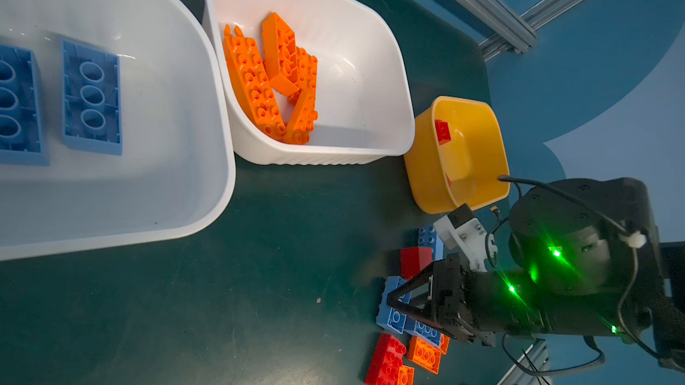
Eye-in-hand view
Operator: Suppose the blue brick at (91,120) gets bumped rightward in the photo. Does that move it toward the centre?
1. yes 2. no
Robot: 1
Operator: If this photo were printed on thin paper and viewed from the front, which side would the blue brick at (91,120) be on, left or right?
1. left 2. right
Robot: 1
